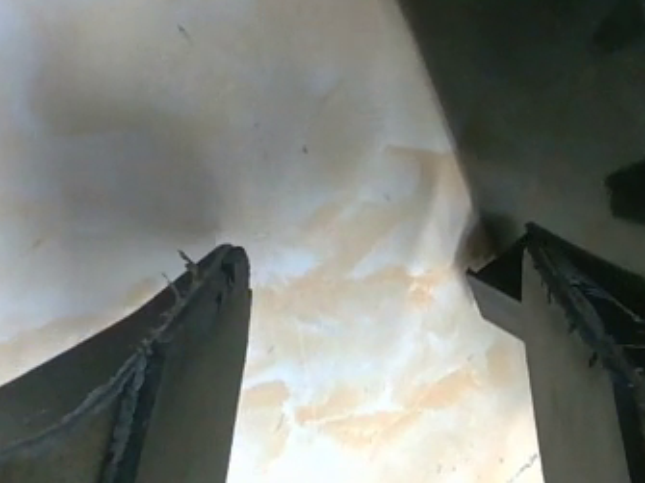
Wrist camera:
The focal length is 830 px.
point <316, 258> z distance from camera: 17 centimeters
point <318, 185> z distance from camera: 17 centimeters
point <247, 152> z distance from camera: 16 centimeters
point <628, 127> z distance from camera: 11 centimeters
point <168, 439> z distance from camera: 10 centimeters
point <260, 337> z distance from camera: 17 centimeters
